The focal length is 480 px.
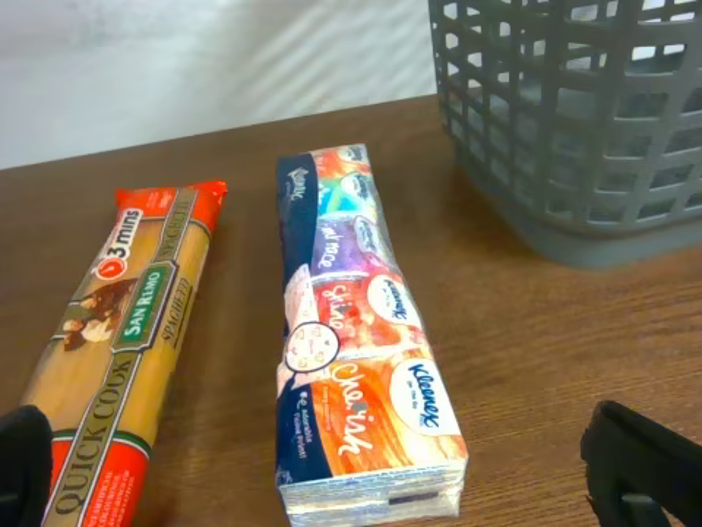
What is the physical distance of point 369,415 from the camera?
0.190 meters

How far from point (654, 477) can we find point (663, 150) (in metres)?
0.226

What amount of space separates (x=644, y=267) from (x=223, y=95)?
457 mm

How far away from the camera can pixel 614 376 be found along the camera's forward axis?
0.845ft

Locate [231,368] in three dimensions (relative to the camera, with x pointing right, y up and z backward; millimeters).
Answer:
(-73, -64, -289)

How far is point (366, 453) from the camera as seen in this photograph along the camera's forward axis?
18.1 cm

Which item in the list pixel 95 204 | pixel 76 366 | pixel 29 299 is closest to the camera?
pixel 76 366

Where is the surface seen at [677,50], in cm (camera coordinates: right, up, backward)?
(14.9, 9.7, -21.7)

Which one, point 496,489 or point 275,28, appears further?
point 275,28

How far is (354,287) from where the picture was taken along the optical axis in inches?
9.64

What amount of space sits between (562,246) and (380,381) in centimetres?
18.5

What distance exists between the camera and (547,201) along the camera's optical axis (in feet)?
0.969

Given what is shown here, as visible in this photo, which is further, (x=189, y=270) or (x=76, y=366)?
(x=189, y=270)

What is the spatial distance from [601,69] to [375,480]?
0.693ft

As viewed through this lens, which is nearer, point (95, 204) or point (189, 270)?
point (189, 270)

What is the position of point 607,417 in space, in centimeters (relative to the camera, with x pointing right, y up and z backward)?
(4.8, -2.9, -8.8)

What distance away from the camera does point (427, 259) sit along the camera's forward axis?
34.9cm

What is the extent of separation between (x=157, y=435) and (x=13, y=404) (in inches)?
4.05

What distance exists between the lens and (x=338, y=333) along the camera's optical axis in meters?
0.222

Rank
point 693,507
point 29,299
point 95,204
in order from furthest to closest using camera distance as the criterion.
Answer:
1. point 95,204
2. point 29,299
3. point 693,507

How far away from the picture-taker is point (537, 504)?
0.211m

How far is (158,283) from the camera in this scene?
303 mm

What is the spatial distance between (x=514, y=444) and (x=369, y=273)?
0.112 meters
